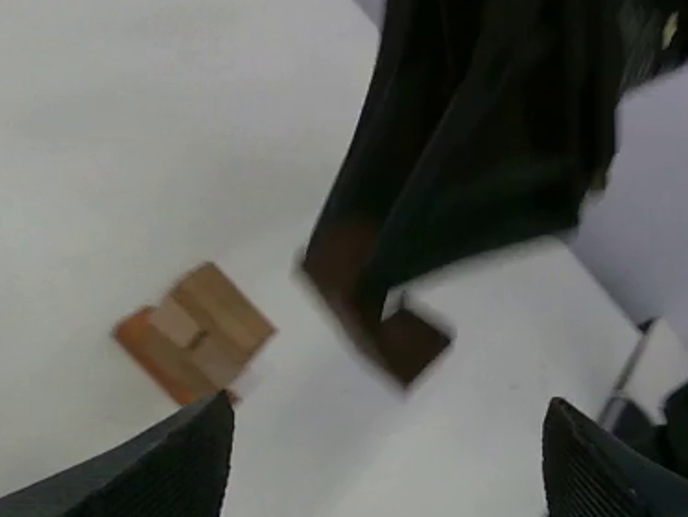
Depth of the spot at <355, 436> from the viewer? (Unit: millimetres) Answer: Depth: 546 millimeters.
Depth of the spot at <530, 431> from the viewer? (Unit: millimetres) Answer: Depth: 658 millimeters.
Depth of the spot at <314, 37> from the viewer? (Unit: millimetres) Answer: Depth: 843 millimeters.
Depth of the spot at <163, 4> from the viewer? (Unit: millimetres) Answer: Depth: 723 millimeters.
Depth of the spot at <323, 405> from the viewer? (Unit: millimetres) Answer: Depth: 547 millimeters.
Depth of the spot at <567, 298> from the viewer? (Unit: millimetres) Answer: Depth: 832 millimeters.
